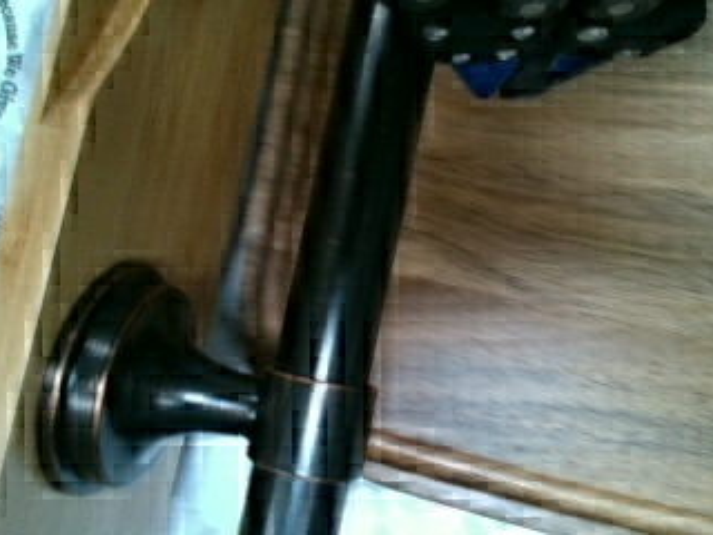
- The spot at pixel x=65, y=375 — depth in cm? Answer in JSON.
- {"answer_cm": 12.8}
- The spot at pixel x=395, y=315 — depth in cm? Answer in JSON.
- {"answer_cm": 21.5}
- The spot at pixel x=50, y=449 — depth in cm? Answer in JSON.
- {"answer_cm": 12.9}
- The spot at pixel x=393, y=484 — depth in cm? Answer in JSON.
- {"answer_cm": 21.1}
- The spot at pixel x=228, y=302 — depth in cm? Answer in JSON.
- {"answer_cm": 22.6}
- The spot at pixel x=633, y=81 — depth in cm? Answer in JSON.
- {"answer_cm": 21.2}
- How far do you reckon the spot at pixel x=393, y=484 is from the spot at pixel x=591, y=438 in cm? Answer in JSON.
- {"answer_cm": 6.1}
